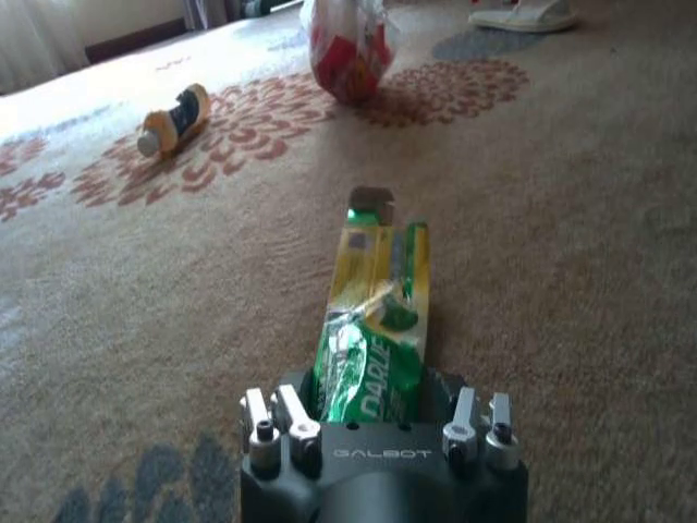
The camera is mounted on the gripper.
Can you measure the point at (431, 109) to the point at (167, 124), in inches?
My estimate is 19.0 in.
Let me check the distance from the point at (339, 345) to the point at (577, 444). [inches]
About 5.2 in.
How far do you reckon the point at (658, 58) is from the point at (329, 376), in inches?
About 24.2 in.
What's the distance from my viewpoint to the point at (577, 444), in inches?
It's roughly 7.1 in from the lens.
